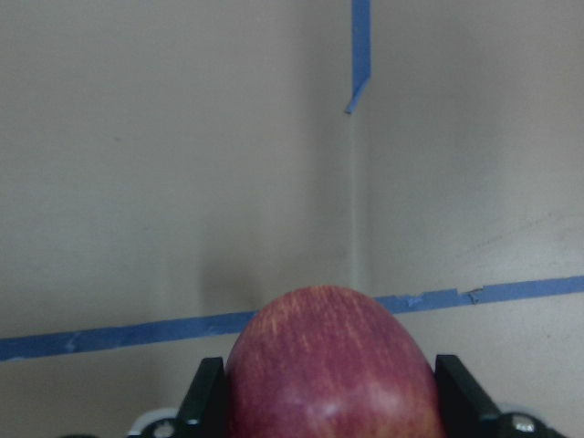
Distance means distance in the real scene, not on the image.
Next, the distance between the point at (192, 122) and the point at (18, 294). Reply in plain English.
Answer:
approx 10.6 centimetres
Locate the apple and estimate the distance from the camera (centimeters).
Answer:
(328, 364), 14.7 centimetres
